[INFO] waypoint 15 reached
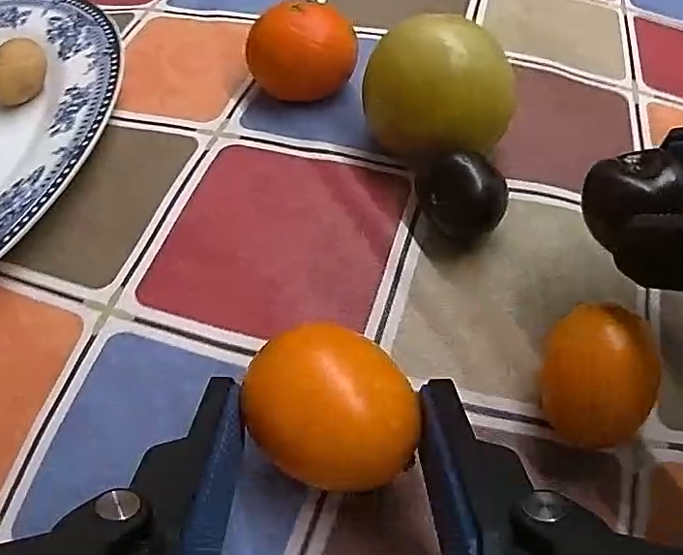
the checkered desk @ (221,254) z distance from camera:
6.8 in
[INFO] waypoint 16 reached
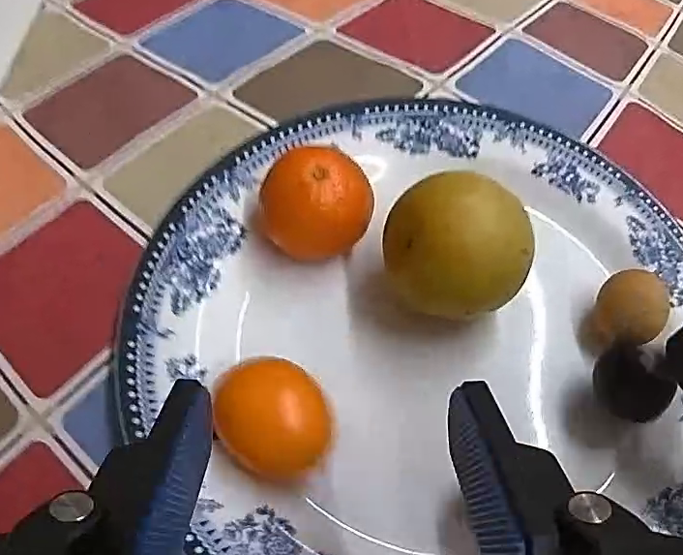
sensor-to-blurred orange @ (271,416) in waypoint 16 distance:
6.2 in
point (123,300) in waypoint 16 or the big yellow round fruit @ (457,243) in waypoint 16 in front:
The big yellow round fruit @ (457,243) in waypoint 16
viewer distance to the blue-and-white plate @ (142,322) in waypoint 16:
7.3 in
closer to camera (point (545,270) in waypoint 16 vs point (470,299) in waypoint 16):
Point (470,299) in waypoint 16
